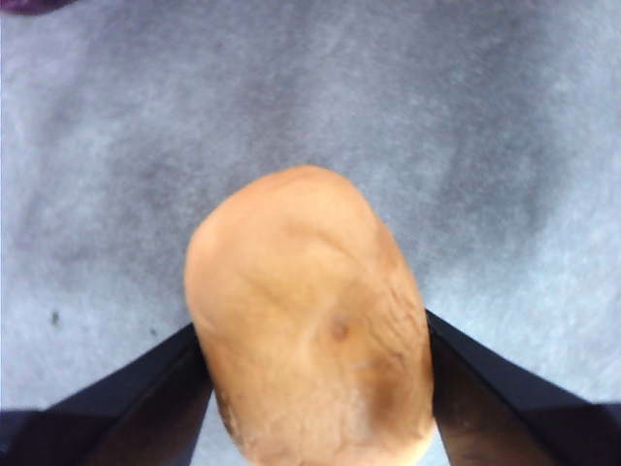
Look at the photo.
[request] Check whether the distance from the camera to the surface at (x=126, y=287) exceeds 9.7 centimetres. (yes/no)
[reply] Yes.
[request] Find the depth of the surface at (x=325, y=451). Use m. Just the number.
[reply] 0.093
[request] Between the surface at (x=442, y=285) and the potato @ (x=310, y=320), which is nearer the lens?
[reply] potato @ (x=310, y=320)
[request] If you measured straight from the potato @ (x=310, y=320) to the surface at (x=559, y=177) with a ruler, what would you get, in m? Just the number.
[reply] 0.114
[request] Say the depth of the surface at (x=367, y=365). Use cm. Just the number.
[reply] 9.4
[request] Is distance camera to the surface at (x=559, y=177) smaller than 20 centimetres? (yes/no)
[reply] Yes.
